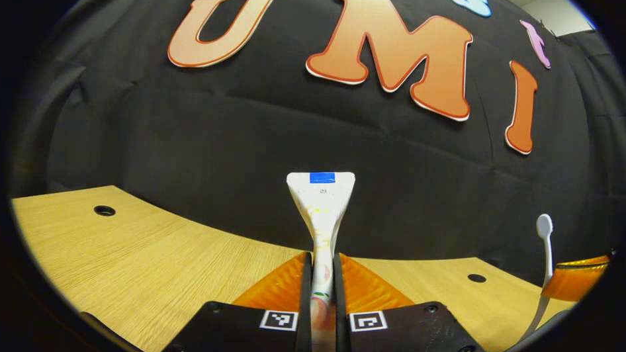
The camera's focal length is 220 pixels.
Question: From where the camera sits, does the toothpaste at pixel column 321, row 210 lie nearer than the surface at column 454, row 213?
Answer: yes

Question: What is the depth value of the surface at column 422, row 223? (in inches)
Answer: approximately 18.5 in

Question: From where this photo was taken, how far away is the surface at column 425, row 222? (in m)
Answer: approximately 0.470 m

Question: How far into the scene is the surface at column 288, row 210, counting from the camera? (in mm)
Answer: approximately 456 mm

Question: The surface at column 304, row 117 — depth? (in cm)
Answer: approximately 41.2 cm

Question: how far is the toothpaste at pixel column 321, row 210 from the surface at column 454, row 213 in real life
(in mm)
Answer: approximately 499 mm

